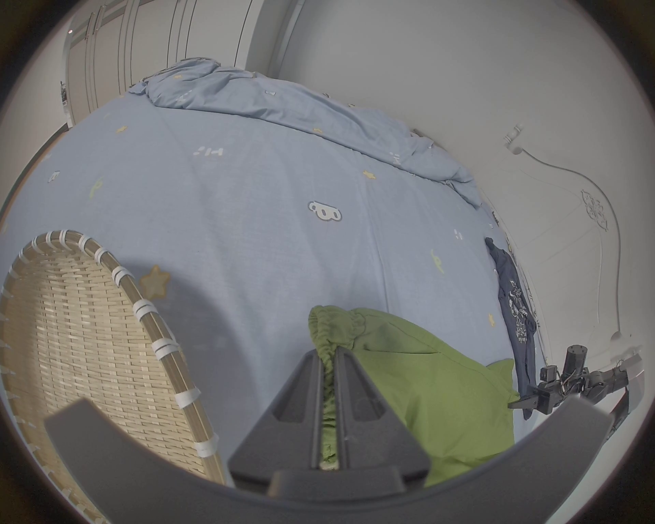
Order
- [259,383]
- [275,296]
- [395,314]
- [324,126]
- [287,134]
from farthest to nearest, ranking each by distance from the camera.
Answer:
[324,126] → [287,134] → [395,314] → [275,296] → [259,383]

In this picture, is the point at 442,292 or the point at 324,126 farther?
the point at 324,126

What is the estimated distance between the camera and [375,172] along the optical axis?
0.39 meters

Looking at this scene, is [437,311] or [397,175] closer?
[437,311]

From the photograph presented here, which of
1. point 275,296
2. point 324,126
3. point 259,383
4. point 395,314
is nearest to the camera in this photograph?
point 259,383

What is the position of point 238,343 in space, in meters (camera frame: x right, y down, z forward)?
(-0.078, 0.072, 0.137)

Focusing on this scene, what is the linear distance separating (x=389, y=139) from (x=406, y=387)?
59.8 cm

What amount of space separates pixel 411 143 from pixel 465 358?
0.63m

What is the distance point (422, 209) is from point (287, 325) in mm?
406

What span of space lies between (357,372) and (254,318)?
116 millimetres

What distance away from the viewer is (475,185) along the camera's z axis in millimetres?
651

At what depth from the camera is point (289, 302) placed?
173 millimetres

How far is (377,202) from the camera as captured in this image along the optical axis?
322 mm

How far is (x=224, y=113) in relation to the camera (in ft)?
1.00

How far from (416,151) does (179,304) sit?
702 mm

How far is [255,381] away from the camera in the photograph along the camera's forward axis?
128 millimetres

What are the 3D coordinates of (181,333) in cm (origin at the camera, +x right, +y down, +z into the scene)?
(-12.8, 6.2, 12.0)

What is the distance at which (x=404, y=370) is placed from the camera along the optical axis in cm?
15.8

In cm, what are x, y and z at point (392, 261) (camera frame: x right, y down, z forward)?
(9.9, 0.0, 26.0)

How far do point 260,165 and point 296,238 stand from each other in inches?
6.03

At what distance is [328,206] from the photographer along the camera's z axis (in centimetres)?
26.4

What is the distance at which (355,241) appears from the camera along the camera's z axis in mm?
251
